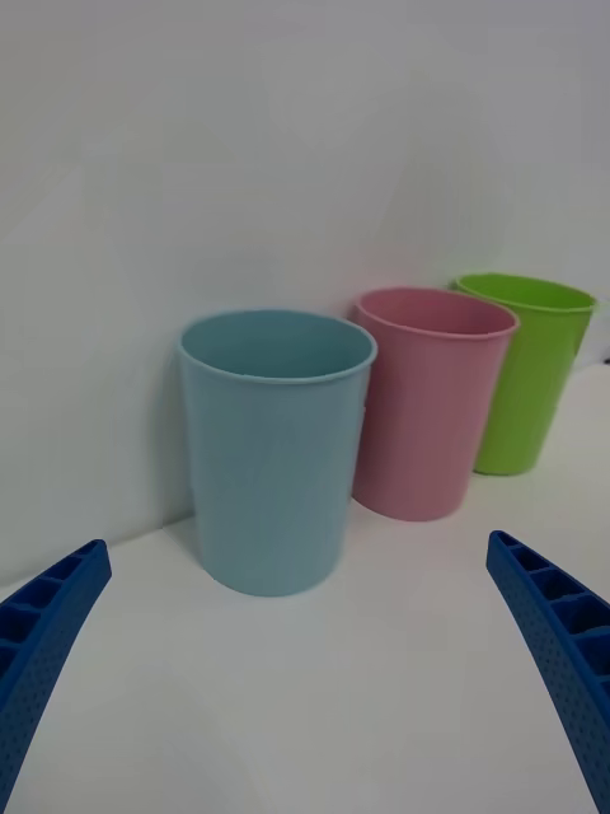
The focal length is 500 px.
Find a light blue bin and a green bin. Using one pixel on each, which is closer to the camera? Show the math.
Light blue bin: pixel (272, 452), depth ~ 37.9 cm
Green bin: pixel (526, 370), depth ~ 56.7 cm
Depths: 37.9 < 56.7
Closer: light blue bin
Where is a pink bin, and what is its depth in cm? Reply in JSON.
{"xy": [426, 401], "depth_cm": 48.6}
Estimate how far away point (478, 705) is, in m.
0.366
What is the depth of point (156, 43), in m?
0.359
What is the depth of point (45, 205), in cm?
35.9
